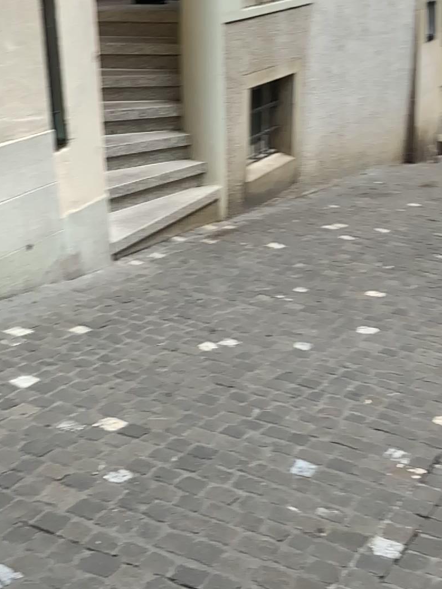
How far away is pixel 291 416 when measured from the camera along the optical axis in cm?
346

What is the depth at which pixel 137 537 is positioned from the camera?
8.43 ft

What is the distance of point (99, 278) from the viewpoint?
4.89 meters

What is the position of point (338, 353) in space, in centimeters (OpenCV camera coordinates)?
(55, 28, 414)

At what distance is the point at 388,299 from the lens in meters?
4.97

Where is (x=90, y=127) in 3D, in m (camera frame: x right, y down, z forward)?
(-0.71, -0.91, 4.88)

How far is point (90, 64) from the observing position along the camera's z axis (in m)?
4.85

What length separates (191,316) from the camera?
445 centimetres

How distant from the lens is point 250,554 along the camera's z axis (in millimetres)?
2543

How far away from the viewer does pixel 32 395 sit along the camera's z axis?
3.44 m

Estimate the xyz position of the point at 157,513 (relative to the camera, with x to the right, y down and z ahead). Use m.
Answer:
(-0.19, 0.68, 2.71)

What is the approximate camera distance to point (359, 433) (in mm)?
3374
